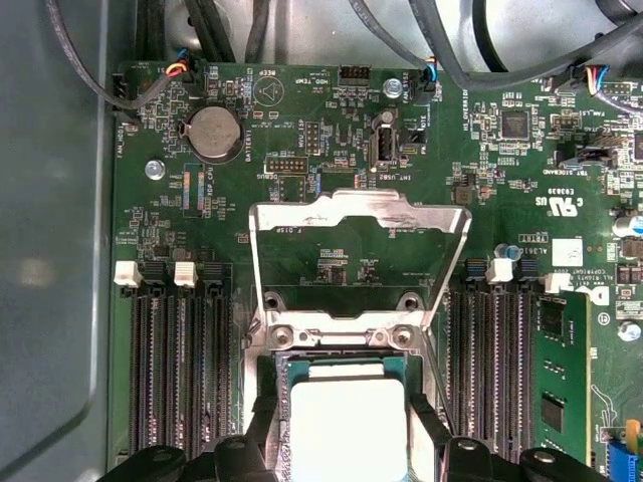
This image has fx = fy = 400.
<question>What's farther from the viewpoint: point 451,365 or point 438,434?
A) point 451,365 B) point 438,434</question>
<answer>A) point 451,365</answer>
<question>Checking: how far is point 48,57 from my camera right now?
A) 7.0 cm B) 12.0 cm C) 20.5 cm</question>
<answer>B) 12.0 cm</answer>
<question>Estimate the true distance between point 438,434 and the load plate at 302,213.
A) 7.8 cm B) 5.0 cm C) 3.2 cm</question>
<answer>A) 7.8 cm</answer>
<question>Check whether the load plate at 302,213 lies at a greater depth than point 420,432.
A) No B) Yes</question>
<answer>A) No</answer>
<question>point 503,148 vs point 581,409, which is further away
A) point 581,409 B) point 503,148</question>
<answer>B) point 503,148</answer>
